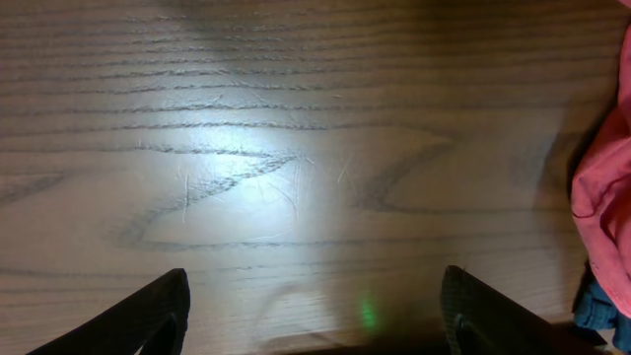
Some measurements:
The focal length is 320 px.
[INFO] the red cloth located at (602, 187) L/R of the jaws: right
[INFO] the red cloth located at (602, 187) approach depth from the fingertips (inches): 3.7
